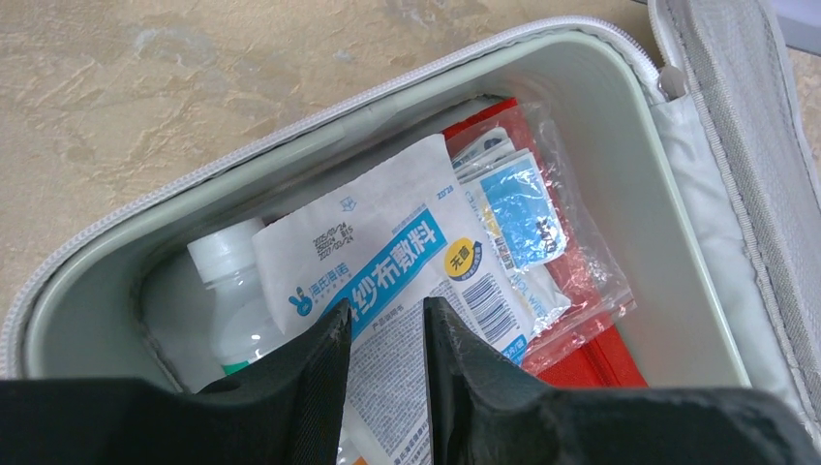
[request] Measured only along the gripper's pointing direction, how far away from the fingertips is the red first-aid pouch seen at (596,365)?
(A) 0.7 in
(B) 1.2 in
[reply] (A)
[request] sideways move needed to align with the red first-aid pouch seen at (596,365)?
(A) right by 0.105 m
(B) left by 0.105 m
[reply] (A)
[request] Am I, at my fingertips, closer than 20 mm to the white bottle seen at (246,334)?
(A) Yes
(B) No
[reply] (B)
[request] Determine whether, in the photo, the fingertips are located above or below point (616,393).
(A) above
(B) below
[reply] (A)
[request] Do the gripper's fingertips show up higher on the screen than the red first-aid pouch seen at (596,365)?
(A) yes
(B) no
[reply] (A)
